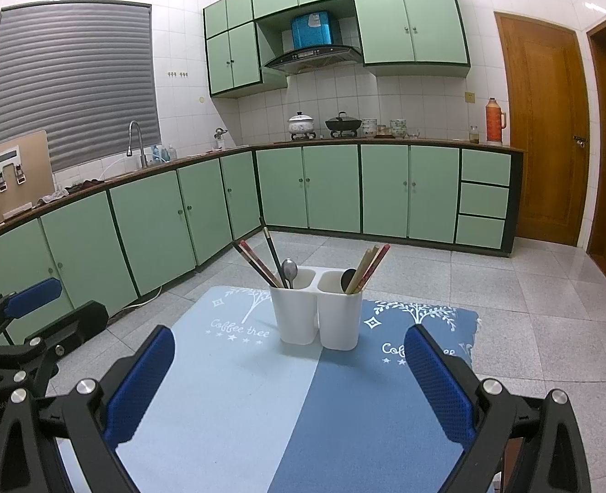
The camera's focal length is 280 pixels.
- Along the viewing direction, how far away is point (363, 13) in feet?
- 4.9 feet.
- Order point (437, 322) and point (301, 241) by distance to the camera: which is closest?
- Point (437, 322).
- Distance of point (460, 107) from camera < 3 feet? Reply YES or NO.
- NO.
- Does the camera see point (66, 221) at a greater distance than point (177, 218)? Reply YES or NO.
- NO.
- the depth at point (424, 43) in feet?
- 4.7 feet.
